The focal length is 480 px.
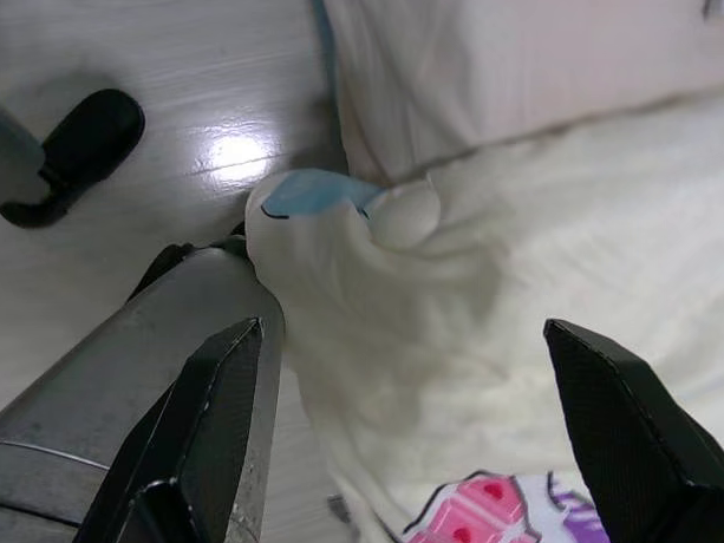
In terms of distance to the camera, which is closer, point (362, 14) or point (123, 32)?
point (362, 14)

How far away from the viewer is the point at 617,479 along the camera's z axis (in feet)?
0.272

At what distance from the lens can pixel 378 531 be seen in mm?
252

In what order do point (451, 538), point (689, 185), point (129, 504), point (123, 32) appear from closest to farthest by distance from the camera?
point (129, 504) → point (689, 185) → point (451, 538) → point (123, 32)

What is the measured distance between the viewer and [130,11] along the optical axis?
1.793 ft

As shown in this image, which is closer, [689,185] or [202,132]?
[689,185]

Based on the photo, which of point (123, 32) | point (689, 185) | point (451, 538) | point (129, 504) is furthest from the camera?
point (123, 32)

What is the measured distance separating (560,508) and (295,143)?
1.669 ft

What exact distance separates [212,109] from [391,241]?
0.479m

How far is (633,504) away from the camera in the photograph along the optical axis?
0.257 ft

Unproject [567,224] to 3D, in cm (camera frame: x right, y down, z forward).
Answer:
(7.4, -1.7, 17.6)

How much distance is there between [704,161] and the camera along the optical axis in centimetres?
17.7

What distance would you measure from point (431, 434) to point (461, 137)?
134 mm

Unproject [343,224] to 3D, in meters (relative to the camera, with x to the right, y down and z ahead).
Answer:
(-0.008, -0.020, 0.209)

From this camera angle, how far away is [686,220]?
0.178 metres

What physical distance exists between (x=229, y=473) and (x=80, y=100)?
1.981ft

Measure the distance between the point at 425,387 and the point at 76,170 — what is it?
1.646 feet

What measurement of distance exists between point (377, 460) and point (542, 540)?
0.086 meters

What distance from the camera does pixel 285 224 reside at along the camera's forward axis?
8.83 inches

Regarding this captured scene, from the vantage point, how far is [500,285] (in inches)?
7.10

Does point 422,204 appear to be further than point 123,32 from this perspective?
No

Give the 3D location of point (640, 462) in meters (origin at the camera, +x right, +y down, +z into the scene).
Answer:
(0.044, 0.030, 0.077)

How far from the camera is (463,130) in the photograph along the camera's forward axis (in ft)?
0.687
